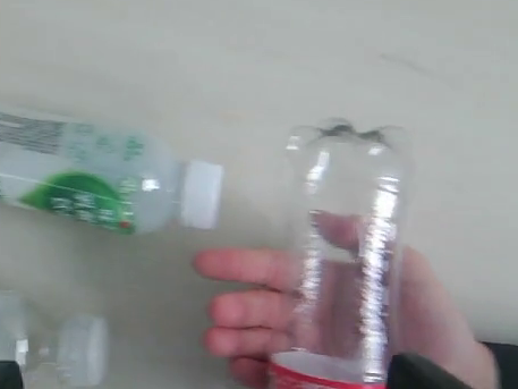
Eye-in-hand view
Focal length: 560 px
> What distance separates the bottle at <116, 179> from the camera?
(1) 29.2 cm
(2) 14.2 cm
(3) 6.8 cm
(1) 29.2 cm
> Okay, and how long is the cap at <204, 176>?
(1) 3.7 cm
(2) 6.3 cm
(1) 3.7 cm
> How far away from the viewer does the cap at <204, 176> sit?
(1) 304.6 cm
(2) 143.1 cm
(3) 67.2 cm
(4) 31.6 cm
(4) 31.6 cm
